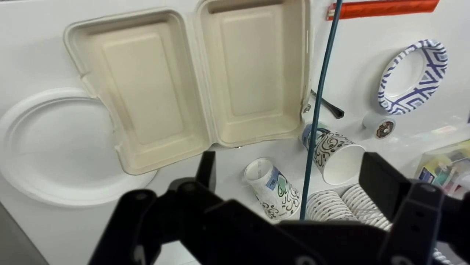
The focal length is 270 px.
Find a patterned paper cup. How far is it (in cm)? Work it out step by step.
Position in the image: (277, 191)
Opposite edges: (259, 202), (285, 177)
Size in pixels = √((285 - 259)² + (202 - 177)²) = 36 px
Real size ≈ 7.2 cm
Distance = focal length · real size / size in pixels = 270 · 7.2 / 36 = 54.0 cm
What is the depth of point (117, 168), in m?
0.47
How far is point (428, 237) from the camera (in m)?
0.08
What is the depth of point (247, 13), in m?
0.40
